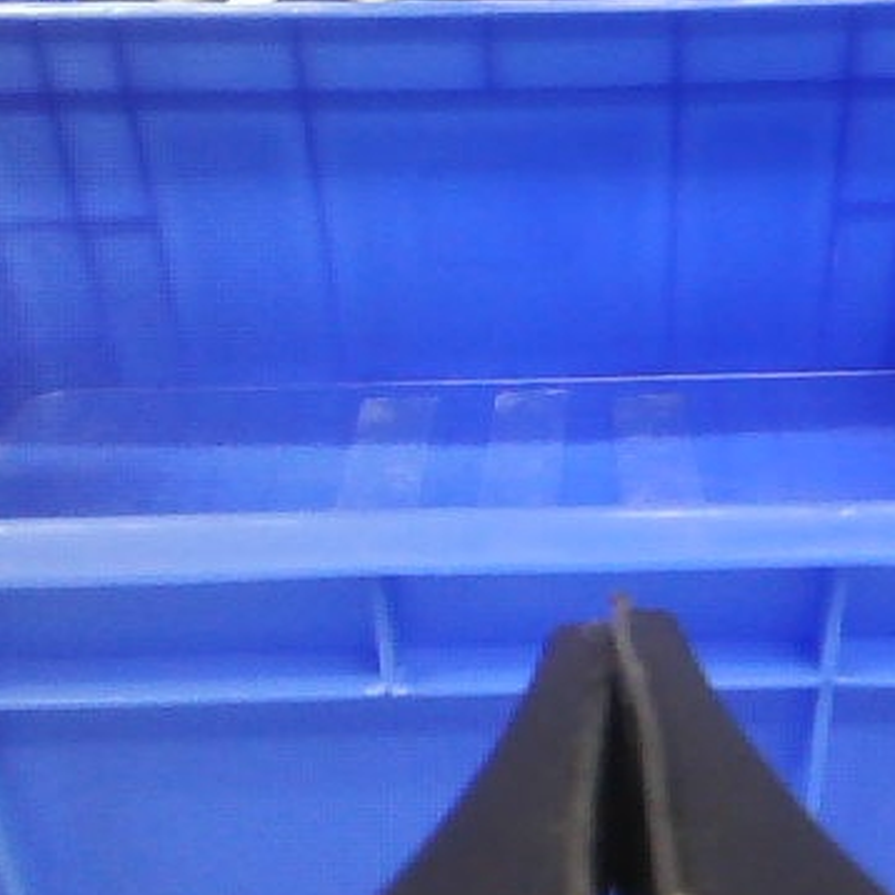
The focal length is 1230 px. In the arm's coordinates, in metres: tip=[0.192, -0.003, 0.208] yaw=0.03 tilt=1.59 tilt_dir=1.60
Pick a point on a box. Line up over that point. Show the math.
Box: pixel (548, 546)
Spot straight below the gripper: (625, 881)
Error right in the picture ≈ -0.010 m
Error up in the picture ≈ 0.060 m
Picture right, in the arm's axes = (cos(yaw), sin(yaw)) = (cos(0.03), sin(0.03)) = (1.000, 0.030)
Picture up, in the arm's axes = (-sin(yaw), cos(yaw)) = (-0.030, 1.000)
Move = error right × picture right + error up × picture up = -0.010 × (1.000, 0.030) + 0.060 × (-0.030, 1.000) = (-0.012, 0.060) m
Target = tip + move = (0.192, -0.003) + (-0.012, 0.060) = (0.180, 0.057) m
Length of the move = √((-0.012)² + 0.060²) = 0.061 m
Lined up already (within 0.02 m)? 0.061 ≥ 0.02, so no
